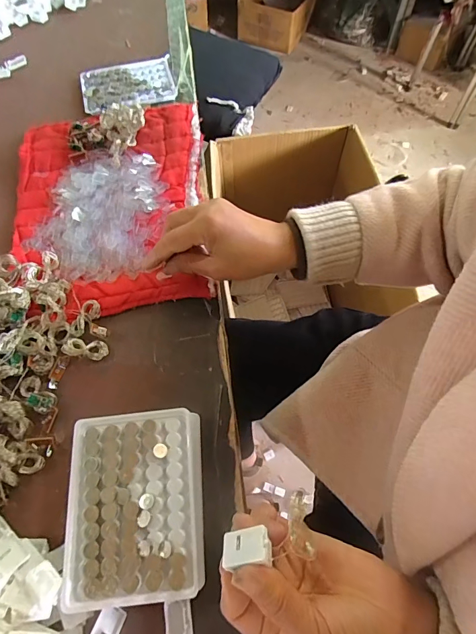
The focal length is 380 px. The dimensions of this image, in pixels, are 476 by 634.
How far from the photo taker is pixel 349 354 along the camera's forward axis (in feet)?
1.38

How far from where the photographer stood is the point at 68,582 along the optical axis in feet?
0.87

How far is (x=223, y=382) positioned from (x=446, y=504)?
20.5 centimetres

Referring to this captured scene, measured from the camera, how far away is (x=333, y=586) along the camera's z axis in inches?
9.37

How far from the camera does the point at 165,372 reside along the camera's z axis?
1.194 ft

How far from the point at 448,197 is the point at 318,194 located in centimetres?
59.7

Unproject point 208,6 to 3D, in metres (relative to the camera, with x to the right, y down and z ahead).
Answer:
(-0.141, -1.495, 1.808)

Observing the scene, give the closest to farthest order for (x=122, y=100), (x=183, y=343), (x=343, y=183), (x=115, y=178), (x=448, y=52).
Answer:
(x=183, y=343) → (x=115, y=178) → (x=122, y=100) → (x=343, y=183) → (x=448, y=52)

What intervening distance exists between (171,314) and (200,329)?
0.113 ft

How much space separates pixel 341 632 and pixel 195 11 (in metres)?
2.24

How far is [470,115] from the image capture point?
1548 millimetres

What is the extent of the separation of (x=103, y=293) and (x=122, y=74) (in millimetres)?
370

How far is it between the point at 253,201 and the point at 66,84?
1.530ft

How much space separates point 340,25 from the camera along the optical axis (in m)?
1.74

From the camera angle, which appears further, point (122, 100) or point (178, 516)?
point (122, 100)

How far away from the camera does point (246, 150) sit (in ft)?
2.74

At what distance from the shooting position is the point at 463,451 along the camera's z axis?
0.610 ft

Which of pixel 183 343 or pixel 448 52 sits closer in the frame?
pixel 183 343

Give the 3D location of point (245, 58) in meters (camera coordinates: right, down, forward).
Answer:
(0.017, -0.615, 0.892)

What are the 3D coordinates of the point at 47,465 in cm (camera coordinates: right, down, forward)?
(-16.7, 13.0, 32.9)

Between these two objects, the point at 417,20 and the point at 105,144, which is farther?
the point at 417,20

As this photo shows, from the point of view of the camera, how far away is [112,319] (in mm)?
386

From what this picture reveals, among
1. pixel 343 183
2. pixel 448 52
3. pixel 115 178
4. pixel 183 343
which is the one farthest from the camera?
pixel 448 52
